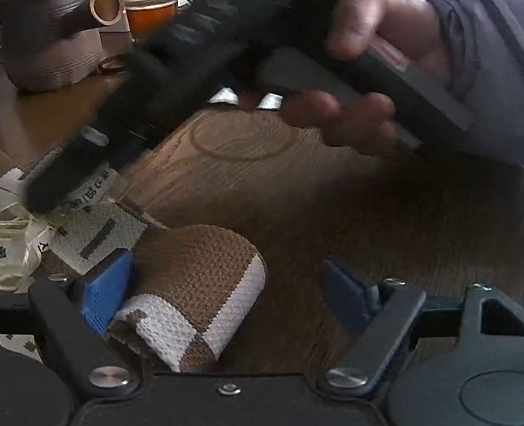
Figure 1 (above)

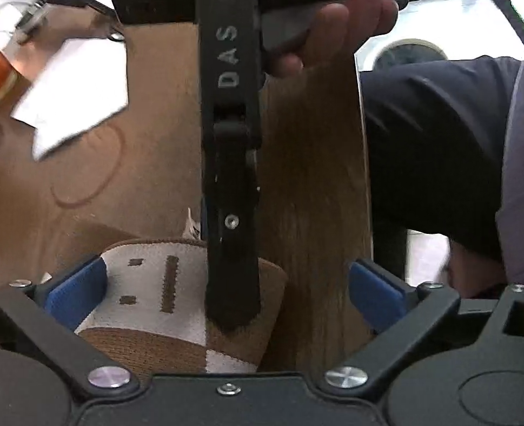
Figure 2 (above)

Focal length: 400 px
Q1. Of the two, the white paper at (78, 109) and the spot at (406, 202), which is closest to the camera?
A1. the white paper at (78, 109)

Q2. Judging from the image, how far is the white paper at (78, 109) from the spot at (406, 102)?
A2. 30.1 cm

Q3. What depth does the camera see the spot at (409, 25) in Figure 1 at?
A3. 19.1 cm

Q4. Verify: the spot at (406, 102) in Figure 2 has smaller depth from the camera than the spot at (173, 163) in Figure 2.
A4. no

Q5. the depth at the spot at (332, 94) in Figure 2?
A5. 23.1 cm

